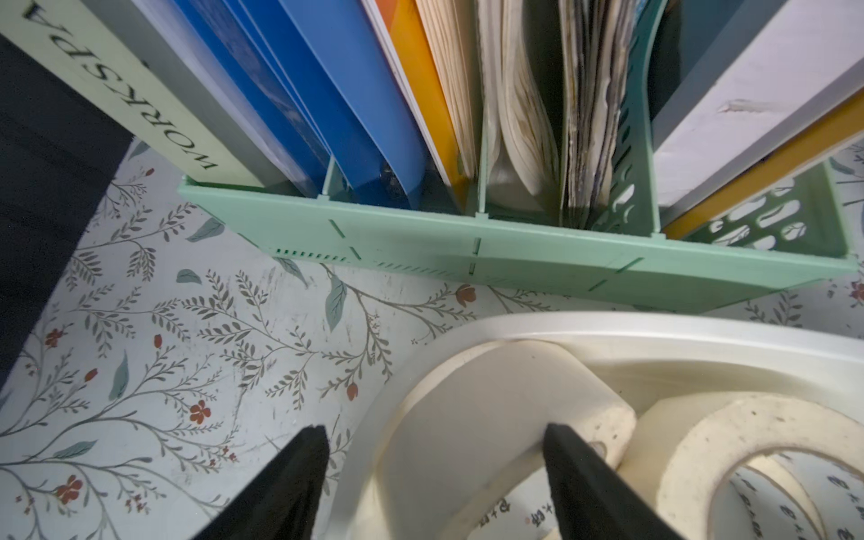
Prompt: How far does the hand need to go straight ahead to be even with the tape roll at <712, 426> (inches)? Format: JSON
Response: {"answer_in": 0.9}

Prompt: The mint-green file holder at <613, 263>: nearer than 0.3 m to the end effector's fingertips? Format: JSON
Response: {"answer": true}

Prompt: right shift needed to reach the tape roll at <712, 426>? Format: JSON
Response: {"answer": true}

